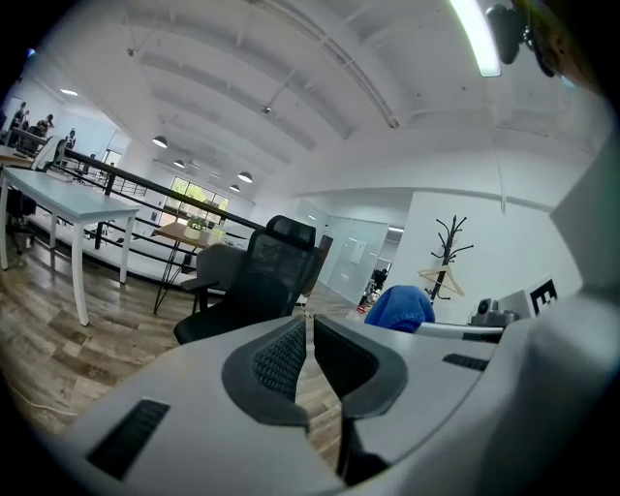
Operator: How far does pixel (359, 133) lie from the point of view of this shot? (Unit: metres) Number only.
Robot: 2.52
Operator: Range to pixel (189, 147)? (Unit: metres) Number only.
Robot: 4.16
Operator: How far is pixel (325, 125) from pixel (340, 269)? (Unit: metres) Number only.
Robot: 3.97
Operator: Pixel (325, 293) vs pixel (392, 167): how much deeper into the scene is the first? (Unit: metres) Number only.
Robot: 2.01
Operator: So which is further, pixel (327, 307) or pixel (340, 269)?
Robot: pixel (340, 269)
Operator: Let me check the distance from pixel (327, 307) to pixel (392, 167). (Unit: metres) Number only.
Robot: 2.71
Operator: How far do you reckon pixel (189, 147) is from pixel (325, 293)? (Unit: metres) Number only.
Robot: 7.30
